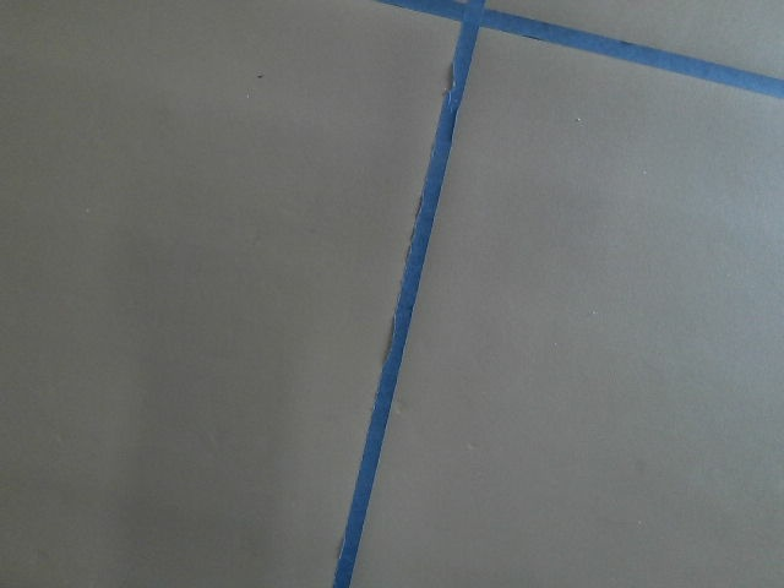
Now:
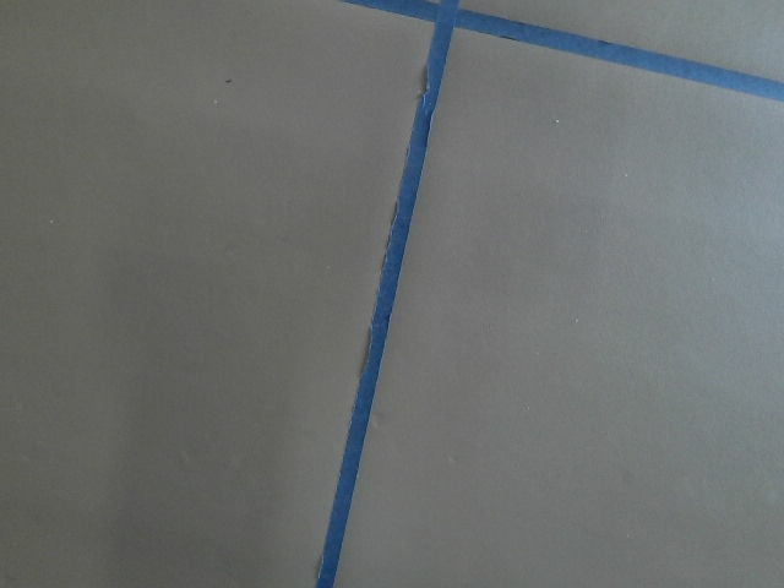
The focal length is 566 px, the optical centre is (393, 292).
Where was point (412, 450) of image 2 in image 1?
[432, 436]
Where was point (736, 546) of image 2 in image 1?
[745, 535]
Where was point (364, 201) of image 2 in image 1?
[390, 194]
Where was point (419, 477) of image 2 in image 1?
[439, 462]
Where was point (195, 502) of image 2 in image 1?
[222, 483]
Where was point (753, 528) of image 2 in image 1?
[762, 517]
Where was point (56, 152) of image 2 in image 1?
[94, 143]
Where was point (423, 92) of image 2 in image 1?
[449, 89]
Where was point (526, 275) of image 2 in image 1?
[545, 268]
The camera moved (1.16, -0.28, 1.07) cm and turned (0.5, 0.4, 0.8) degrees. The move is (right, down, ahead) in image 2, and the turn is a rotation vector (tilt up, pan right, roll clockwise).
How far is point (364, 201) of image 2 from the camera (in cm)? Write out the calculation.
Match in image 1: (390, 194)
Lens distortion: small
Corrected for the turn = (390, 194) rotated by (-0.5, -0.4, -0.8) degrees = (385, 199)
Shift in x = 385 - 364 = 21 px
Pixels from centre = 385 - 393 = -8 px
Depth = (focal length · move right - pixels from centre · move ahead) / shift = (566 · 1.16 - (-8) · 1.07) / 21 = (656.56 - (-8.56)) / 21 = 665.12 / 21 = 31.7 cm
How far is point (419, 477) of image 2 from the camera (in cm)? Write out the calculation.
Match in image 1: (439, 462)
Lens distortion: small
Corrected for the turn = (439, 462) rotated by (-0.5, -0.4, -0.8) degrees = (438, 467)
Shift in x = 438 - 419 = 19 px
Pixels from centre = 438 - 393 = 45 px
Depth = (focal length · move right - pixels from centre · move ahead) / shift = (566 · 1.16 - 45 · 1.07) / 19 = (656.56 - 48.15) / 19 = 608.41 / 19 = 32.0 cm
